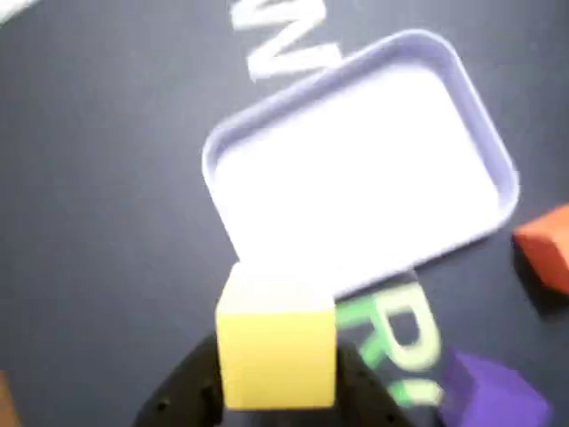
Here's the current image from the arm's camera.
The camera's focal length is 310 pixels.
Going straight from the pale lavender-white shallow tray at pixel (484, 151) to the plain yellow cube at pixel (276, 351) covers 13.2 cm.
The z-distance from the camera to the purple cube at pixel (493, 395) is 12.1 cm.
Between the plain yellow cube at pixel (276, 351) and point (34, 255), the one more in the foreground is the plain yellow cube at pixel (276, 351).
The orange cube at pixel (547, 245) is at a depth of 12.6 cm.
As far as I can tell, point (360, 384) is 8.1 cm from the camera.
Weighing point (75, 231) against point (538, 90) for camera distance, the nearer is point (538, 90).
The picture puts point (484, 163) at a depth of 14.7 cm.
The depth of the pale lavender-white shallow tray at pixel (484, 151) is 14.6 cm.
